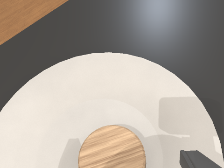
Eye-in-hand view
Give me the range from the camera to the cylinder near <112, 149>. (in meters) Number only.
0.163
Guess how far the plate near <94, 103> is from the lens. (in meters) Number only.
0.207
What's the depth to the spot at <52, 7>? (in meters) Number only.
1.365
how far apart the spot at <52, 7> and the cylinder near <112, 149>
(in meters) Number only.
1.353
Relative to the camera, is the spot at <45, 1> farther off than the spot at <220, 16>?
yes
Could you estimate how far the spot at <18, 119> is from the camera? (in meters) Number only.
0.199
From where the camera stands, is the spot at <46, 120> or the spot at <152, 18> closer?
spot at <46, 120>
